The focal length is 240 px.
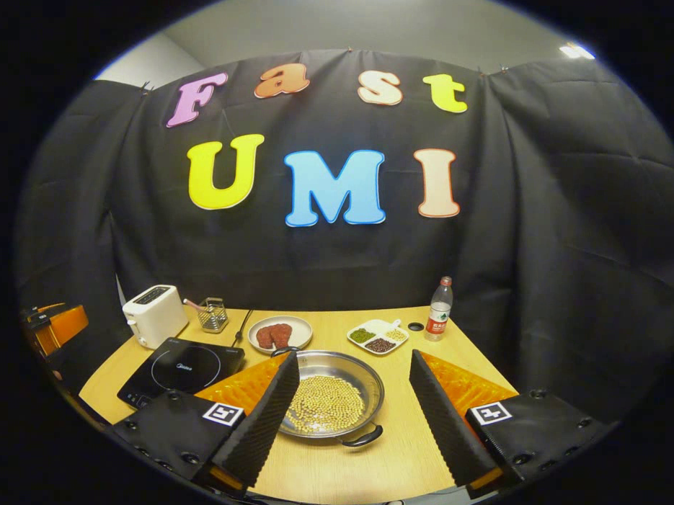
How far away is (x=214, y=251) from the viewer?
31.99 inches

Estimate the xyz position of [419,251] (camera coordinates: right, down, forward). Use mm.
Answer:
(319, -8, 853)

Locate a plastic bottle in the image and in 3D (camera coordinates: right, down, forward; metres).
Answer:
(440,309), at (0.287, 0.181, 0.585)

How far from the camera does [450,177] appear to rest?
80.7 cm

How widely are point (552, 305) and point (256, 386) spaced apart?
0.912 m

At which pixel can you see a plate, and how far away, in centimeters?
(300,331), 69.8 centimeters

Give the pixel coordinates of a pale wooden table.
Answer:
(397, 455)

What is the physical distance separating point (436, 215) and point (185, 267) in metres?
1.040

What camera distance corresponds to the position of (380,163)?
792 mm

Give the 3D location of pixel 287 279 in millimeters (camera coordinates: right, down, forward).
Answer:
(-186, 114, 844)

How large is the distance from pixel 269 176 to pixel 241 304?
566 millimetres

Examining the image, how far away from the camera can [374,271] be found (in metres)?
0.856

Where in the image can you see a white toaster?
(152, 313)

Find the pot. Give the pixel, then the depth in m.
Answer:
[332,403], 0.393 m

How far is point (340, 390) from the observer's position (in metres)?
0.438

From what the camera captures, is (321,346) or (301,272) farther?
(301,272)

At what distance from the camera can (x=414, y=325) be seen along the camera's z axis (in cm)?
71.0

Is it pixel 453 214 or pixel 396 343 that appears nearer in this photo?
pixel 396 343

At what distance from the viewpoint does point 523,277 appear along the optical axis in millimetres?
666

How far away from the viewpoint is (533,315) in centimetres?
59.7

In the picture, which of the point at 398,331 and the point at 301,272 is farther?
the point at 301,272

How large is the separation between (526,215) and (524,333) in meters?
0.517

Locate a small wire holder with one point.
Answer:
[212,314]
